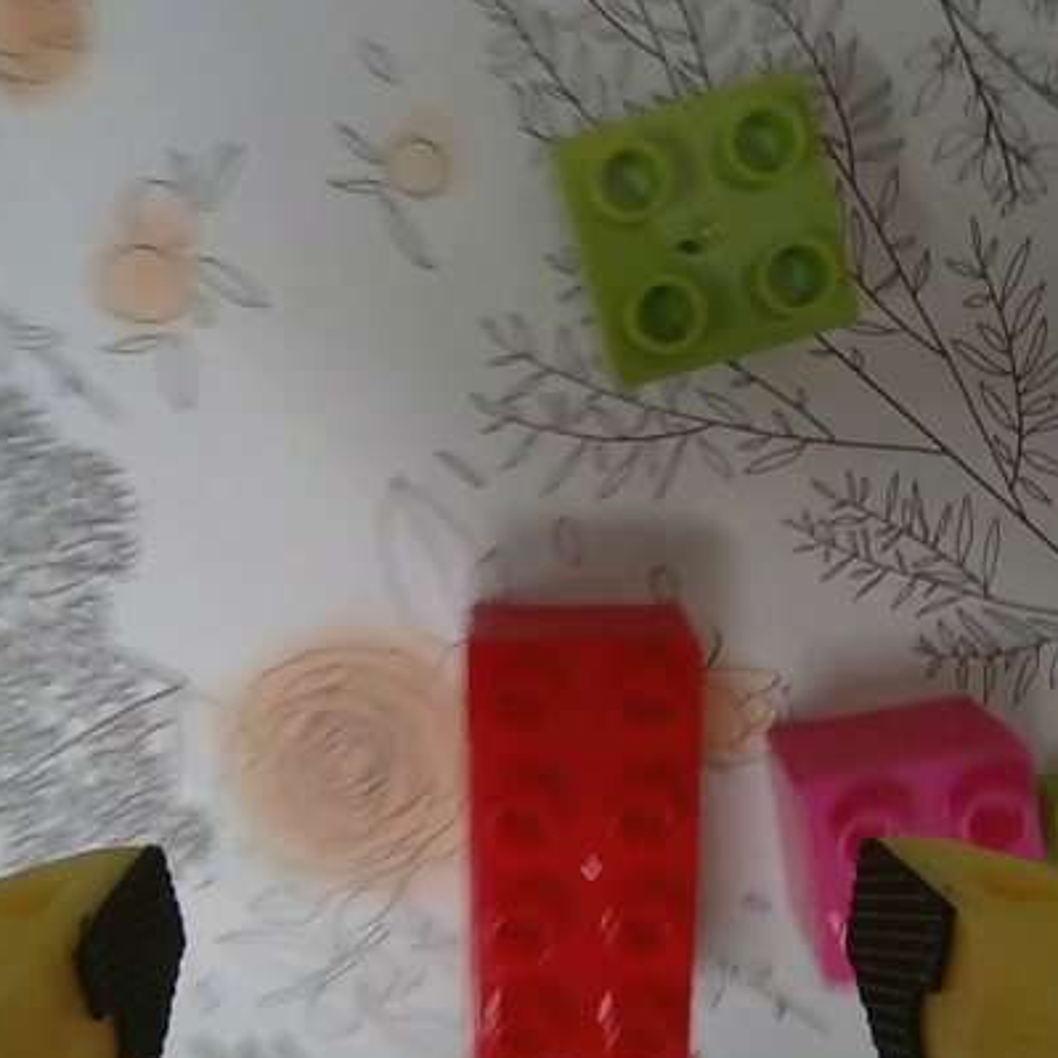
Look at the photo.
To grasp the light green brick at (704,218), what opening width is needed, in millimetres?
roughly 32 millimetres

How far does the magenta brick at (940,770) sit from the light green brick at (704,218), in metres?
roughly 0.078 metres

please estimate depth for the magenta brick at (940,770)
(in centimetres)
roughly 13.5 centimetres

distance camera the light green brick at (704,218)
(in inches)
roughly 4.9 inches

